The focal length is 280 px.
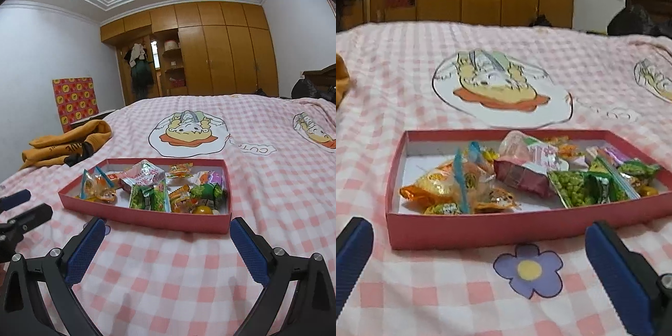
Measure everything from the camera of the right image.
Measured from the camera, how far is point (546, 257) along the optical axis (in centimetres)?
20.2

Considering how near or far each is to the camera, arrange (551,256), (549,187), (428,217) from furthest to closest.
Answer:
(549,187) > (551,256) > (428,217)

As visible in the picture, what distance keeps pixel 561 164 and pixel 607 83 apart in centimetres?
47.3

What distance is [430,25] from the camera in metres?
0.736

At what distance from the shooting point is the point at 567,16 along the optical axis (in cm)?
266.9

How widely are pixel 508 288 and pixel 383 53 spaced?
59.5 cm

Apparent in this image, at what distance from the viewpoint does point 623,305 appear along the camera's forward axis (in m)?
0.078

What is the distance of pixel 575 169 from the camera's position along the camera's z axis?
1.103 feet

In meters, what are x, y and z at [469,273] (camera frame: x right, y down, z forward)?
(-0.022, 0.071, 0.179)

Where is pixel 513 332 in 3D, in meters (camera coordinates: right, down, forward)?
(0.008, 0.097, 0.146)

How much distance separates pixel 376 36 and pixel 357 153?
52.3 cm

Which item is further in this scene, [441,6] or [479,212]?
[441,6]

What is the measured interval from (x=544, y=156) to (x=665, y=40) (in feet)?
3.623

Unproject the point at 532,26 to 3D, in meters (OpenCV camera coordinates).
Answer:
(0.317, -1.427, 2.595)

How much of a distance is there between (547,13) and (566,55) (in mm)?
2293

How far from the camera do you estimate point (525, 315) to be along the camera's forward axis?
156 mm

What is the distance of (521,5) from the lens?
8.165ft

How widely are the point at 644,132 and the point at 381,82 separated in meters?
0.507

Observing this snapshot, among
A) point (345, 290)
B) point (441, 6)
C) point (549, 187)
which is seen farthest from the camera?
point (441, 6)

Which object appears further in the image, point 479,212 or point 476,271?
point 479,212

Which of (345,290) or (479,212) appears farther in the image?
(479,212)

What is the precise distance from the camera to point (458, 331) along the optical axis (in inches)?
5.61

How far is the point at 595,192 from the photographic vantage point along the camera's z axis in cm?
23.6
